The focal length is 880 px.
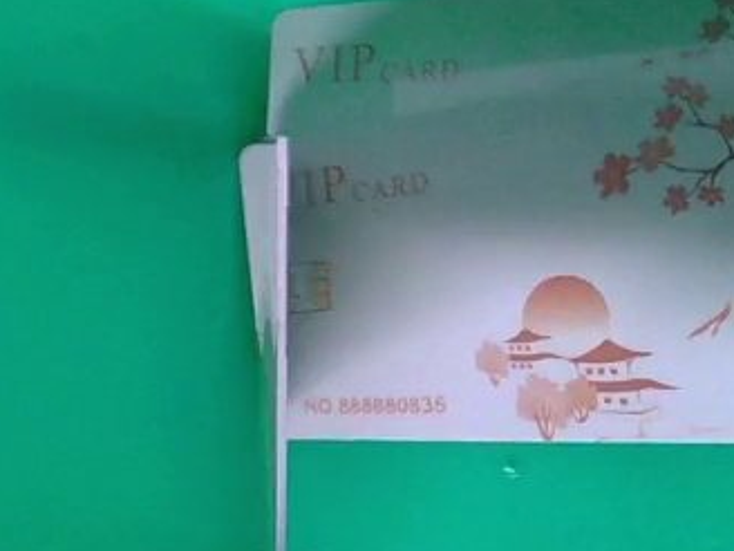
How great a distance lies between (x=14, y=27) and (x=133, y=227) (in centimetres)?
3.5

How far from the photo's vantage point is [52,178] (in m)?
0.121

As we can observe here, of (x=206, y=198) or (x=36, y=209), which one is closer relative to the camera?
(x=36, y=209)

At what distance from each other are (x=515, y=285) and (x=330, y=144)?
40mm

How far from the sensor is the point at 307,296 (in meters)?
0.156

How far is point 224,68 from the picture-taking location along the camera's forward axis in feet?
0.510

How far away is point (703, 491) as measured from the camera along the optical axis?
13.9cm

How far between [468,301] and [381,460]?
3.8 cm

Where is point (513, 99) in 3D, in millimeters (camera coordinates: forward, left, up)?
(140, -22, 27)

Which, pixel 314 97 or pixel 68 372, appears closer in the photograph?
pixel 68 372

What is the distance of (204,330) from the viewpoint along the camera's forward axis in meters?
0.152

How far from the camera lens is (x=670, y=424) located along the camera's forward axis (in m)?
0.132

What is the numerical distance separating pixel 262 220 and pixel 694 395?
0.251 feet

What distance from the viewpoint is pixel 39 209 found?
119mm

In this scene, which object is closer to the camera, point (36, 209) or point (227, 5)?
point (36, 209)

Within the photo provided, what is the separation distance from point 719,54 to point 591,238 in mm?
30

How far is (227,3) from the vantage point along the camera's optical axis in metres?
0.150

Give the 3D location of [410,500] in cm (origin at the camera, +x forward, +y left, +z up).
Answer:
(16.0, -0.8, -4.1)

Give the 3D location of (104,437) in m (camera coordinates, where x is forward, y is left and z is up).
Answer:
(0.131, 0.040, -0.025)

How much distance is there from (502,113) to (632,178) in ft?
0.073

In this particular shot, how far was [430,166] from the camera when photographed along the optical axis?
14.6cm
